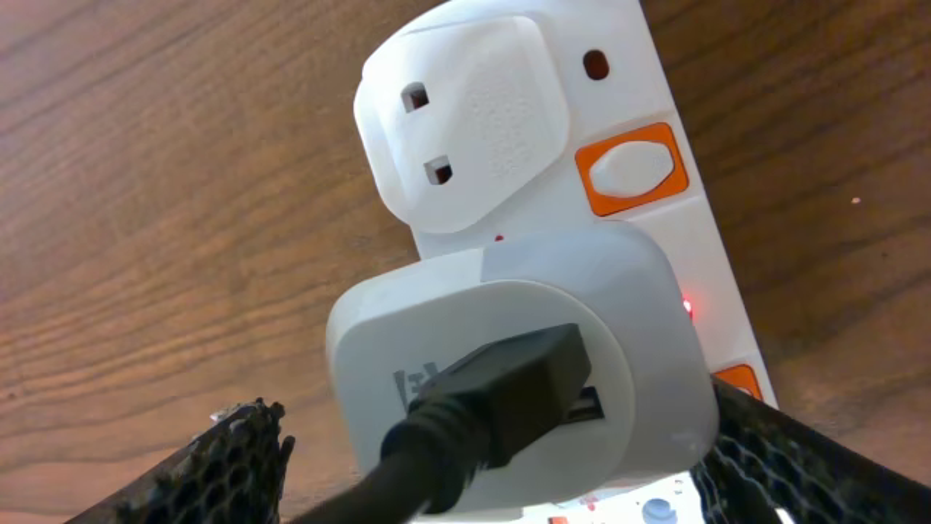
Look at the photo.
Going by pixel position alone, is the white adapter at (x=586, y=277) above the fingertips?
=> Yes.
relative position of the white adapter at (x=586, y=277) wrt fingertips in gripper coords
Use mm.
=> Right by 20 millimetres, then up by 38 millimetres, then back by 7 millimetres.
